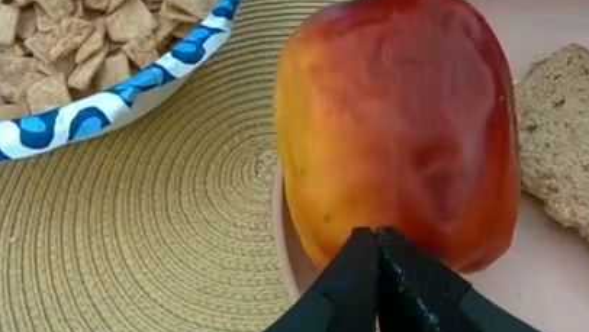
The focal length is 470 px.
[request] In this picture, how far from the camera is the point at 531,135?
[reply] 16.6 centimeters
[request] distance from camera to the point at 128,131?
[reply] 22.2 centimeters
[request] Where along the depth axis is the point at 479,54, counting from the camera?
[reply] 11.2 centimeters
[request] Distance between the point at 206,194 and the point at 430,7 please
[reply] 11.9 centimeters
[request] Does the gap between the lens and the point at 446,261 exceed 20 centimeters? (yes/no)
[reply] no
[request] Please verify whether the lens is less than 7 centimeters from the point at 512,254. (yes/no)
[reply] no
